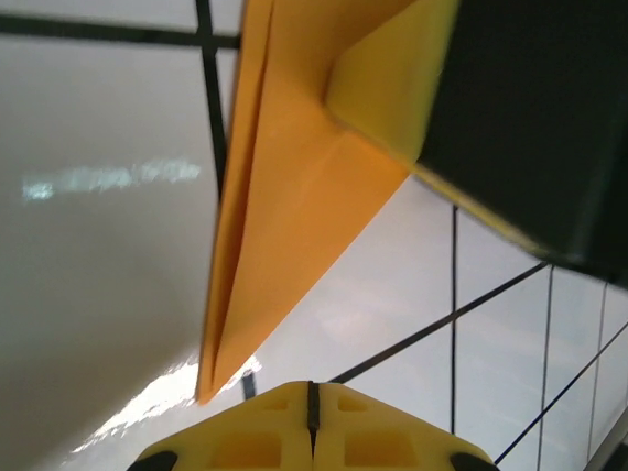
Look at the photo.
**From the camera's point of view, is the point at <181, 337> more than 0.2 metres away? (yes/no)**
No.

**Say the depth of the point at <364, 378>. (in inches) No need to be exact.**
6

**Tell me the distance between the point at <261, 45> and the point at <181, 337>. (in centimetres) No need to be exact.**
7

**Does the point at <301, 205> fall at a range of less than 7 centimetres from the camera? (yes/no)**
No.

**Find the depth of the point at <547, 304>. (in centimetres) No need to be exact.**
25

